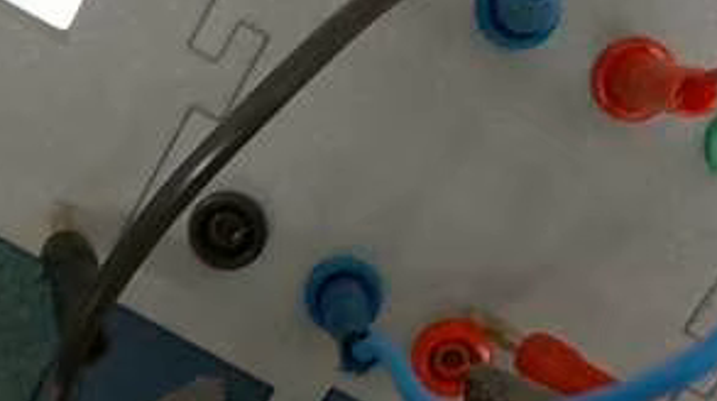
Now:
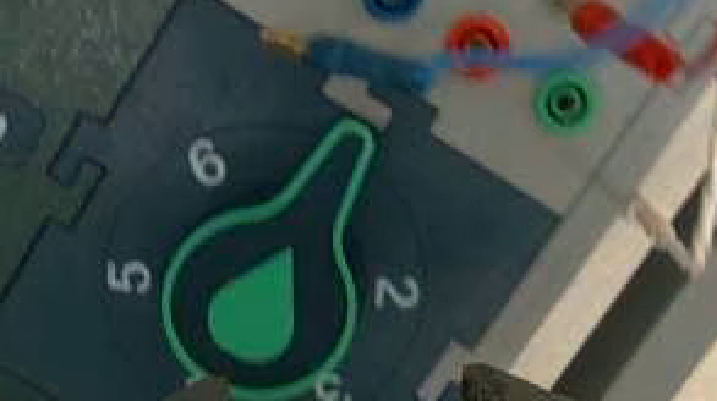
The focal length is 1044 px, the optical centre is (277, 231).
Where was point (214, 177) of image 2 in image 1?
out of view
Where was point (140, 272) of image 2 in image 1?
out of view
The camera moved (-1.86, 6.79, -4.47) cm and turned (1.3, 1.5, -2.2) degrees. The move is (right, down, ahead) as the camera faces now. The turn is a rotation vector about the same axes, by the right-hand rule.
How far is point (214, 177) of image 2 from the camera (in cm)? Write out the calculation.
In image 1: out of view, so can't triangulate
Depth ≈ 23.6 cm
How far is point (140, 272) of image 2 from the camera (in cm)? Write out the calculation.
In image 1: out of view, so can't triangulate
Depth ≈ 24.1 cm
